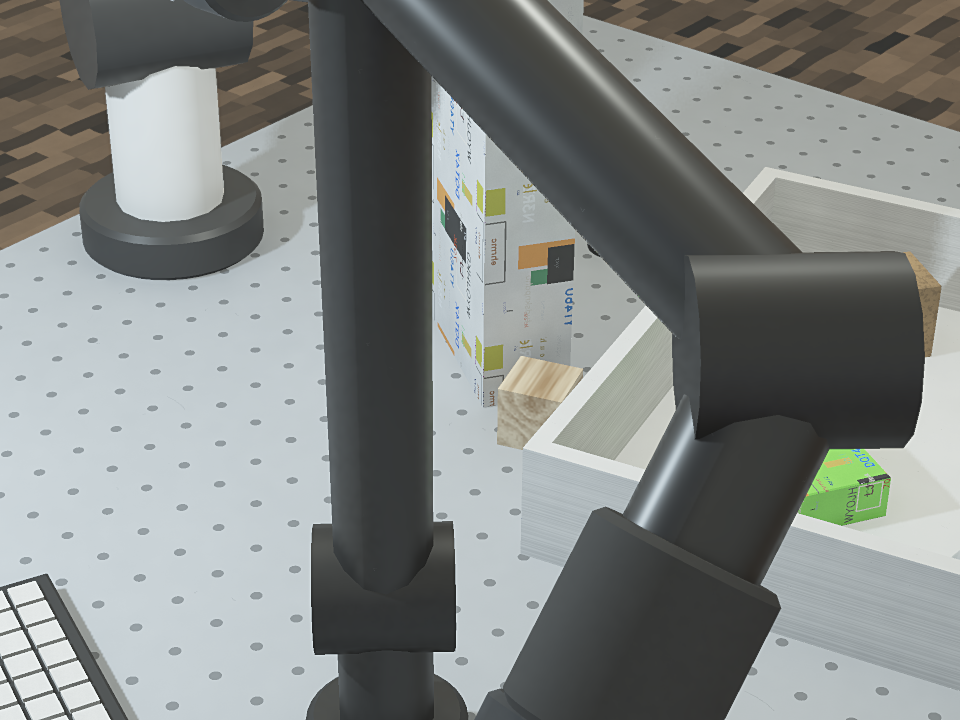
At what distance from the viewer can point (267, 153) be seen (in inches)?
63.22

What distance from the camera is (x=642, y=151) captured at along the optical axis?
2.092 ft

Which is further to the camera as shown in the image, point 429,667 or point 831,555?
point 831,555

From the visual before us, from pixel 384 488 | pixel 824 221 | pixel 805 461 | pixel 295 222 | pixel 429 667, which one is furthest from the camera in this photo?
pixel 295 222

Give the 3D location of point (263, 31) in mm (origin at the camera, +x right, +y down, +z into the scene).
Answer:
(-389, -591, 3572)

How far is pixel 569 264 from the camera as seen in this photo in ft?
4.110

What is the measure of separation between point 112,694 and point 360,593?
0.190 m

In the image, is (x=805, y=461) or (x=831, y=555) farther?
(x=831, y=555)

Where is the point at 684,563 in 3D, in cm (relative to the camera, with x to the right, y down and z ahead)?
(6.0, 6.0, 58.7)

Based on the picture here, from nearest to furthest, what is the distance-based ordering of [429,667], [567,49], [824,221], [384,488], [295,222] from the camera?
[567,49], [384,488], [429,667], [824,221], [295,222]

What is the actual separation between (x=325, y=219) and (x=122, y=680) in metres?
0.369

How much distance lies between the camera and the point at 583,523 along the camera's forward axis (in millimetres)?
1127

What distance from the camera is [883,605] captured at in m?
1.057

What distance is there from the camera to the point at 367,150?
0.773m

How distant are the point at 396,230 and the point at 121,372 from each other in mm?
568

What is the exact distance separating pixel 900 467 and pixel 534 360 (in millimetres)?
238

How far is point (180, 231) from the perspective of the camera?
141.9 centimetres

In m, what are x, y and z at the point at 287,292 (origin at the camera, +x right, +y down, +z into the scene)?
(-0.137, -0.048, 1.416)

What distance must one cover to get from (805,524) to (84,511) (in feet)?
1.416

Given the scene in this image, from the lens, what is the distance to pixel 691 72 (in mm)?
1749

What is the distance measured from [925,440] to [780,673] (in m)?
0.250

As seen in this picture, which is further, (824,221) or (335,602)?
(824,221)

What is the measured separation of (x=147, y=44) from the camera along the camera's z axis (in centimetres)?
134.3
